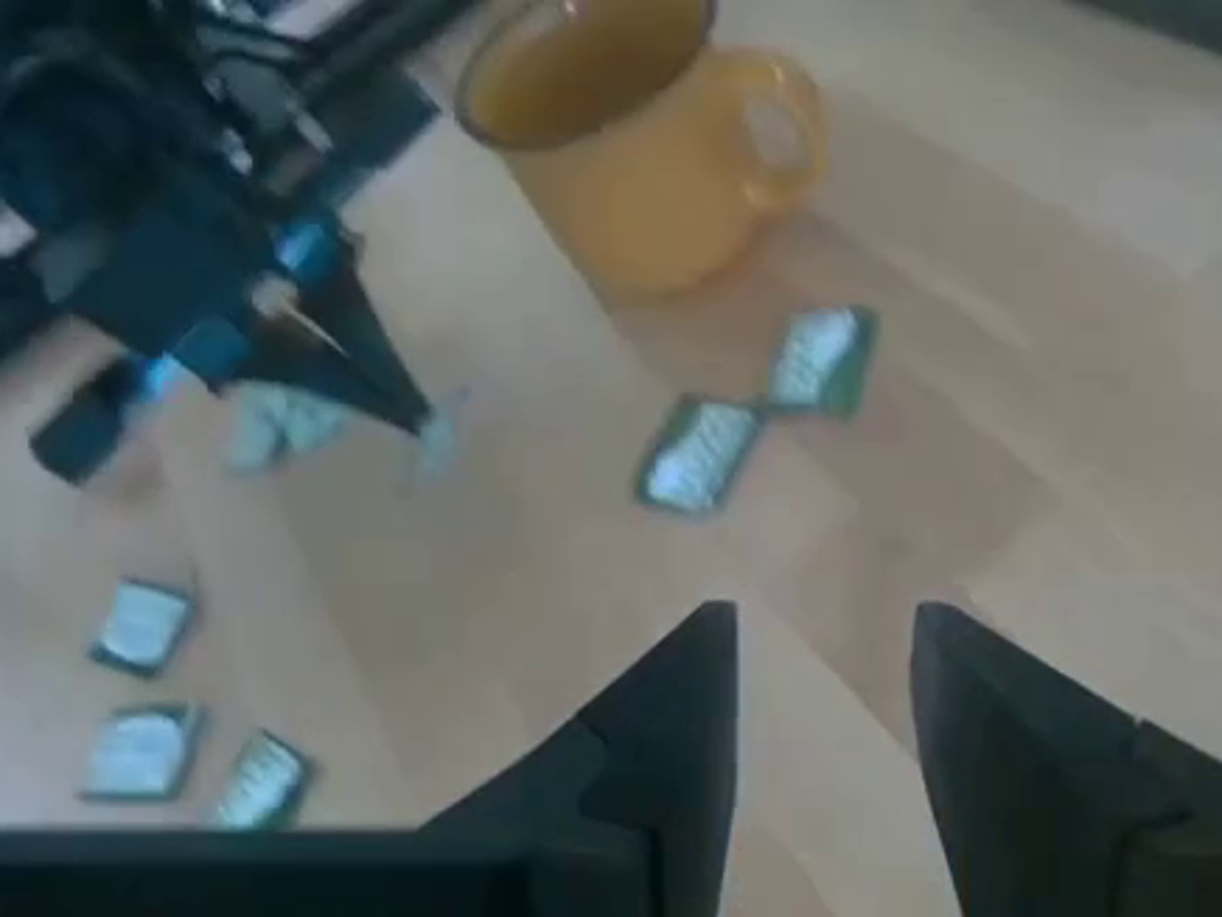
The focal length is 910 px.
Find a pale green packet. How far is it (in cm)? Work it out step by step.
Position in the image: (710, 430)
Edges: (671, 508), (723, 405)
Apparent span = √((723 - 671)² + (508 - 405)²) = 115 px
True span ≈ 4.7 cm
Depth = focal length · true span / apparent span = 910 · 4.7 / 115 = 37.2 cm
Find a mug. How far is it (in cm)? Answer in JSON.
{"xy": [606, 152], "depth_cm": 33.9}
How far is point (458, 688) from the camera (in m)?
0.34
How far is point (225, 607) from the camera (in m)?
0.40
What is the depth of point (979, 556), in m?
0.30
